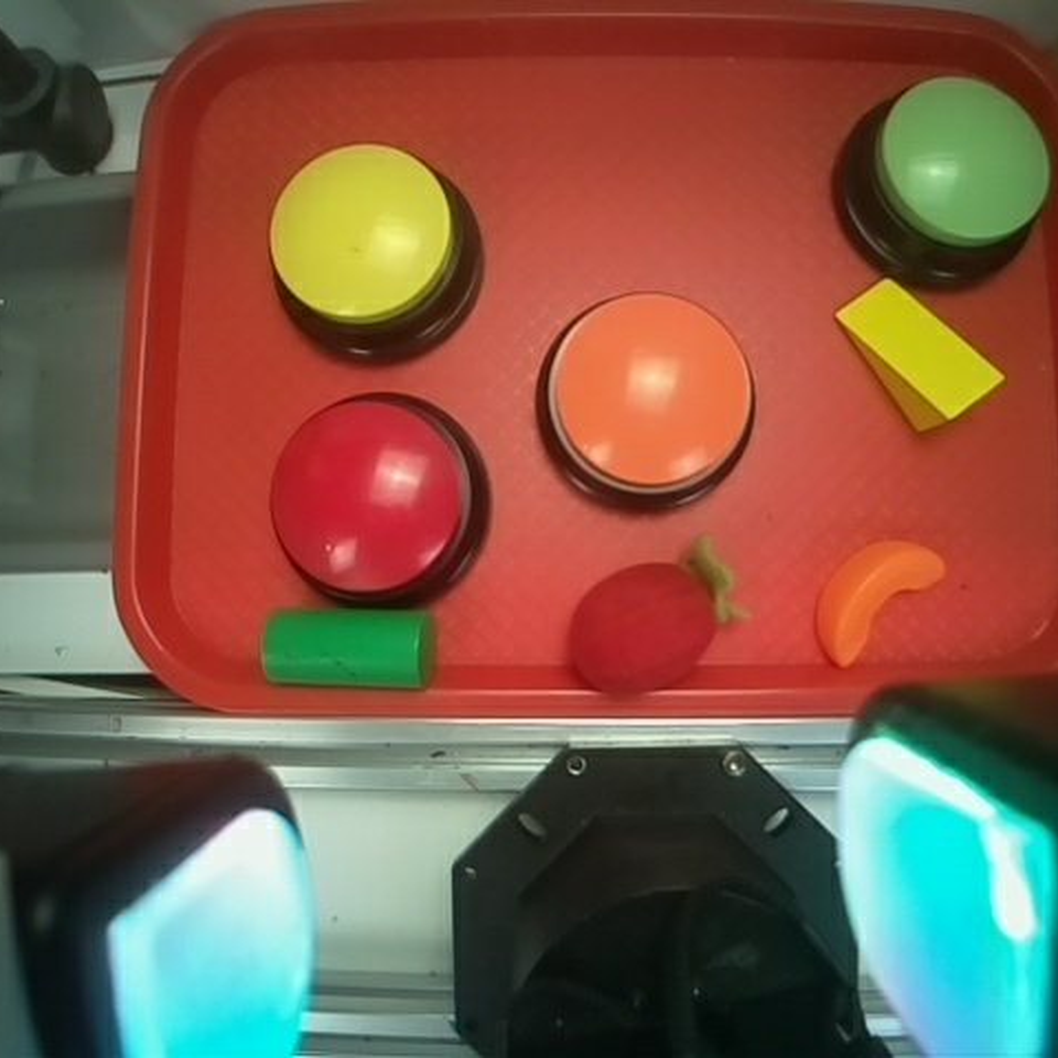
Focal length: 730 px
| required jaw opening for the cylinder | 2.8 centimeters |
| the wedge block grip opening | 3.5 centimeters |
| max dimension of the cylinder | 6.4 centimeters |
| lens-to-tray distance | 28.7 centimeters |
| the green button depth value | 27.0 centimeters |
